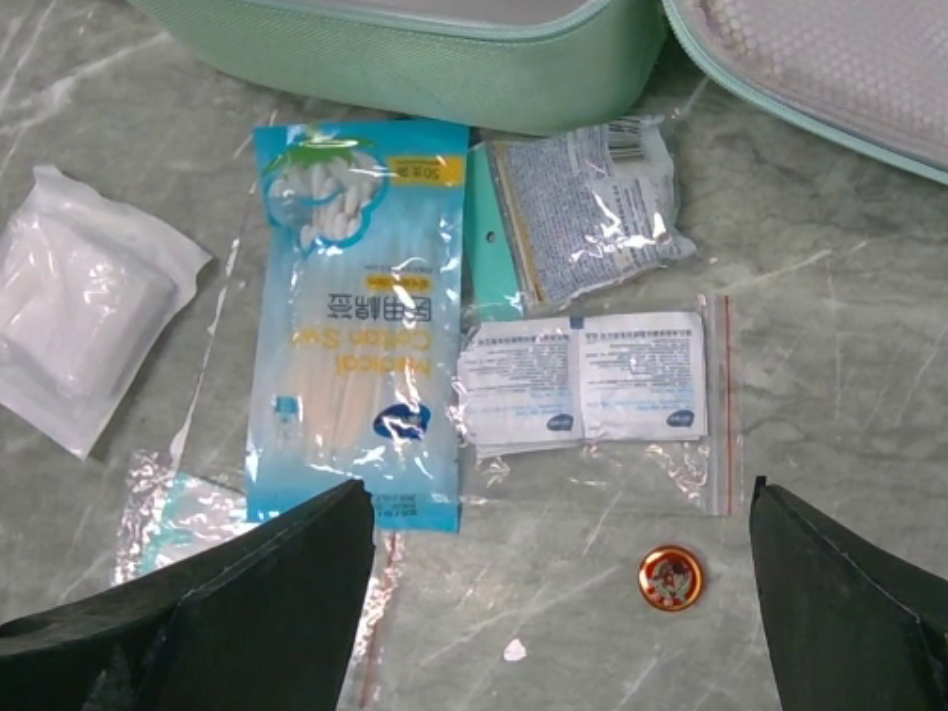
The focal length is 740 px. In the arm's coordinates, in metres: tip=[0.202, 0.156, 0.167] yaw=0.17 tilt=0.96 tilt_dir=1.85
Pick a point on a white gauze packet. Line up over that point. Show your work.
White gauze packet: at (89, 275)
Spot straight below the gripper: (639, 482)
Error right in the image ≈ -0.239 m
Error up in the image ≈ 0.091 m
Image right, in the arm's axes = (cos(yaw), sin(yaw)) = (cos(0.17), sin(0.17)) = (0.986, 0.169)
Image up, in the arm's axes = (-sin(yaw), cos(yaw)) = (-0.169, 0.986)
Move = error right · image right + error up · image up = -0.239 · (0.986, 0.169) + 0.091 · (-0.169, 0.986) = (-0.251, 0.049) m
Goal = tip + move = (0.202, 0.156) + (-0.251, 0.049) = (-0.049, 0.205) m
Distance to move = √((-0.251)² + 0.049²) = 0.256 m
Lined up before moving (within 0.02 m)? 0.256 ≥ 0.02, so no
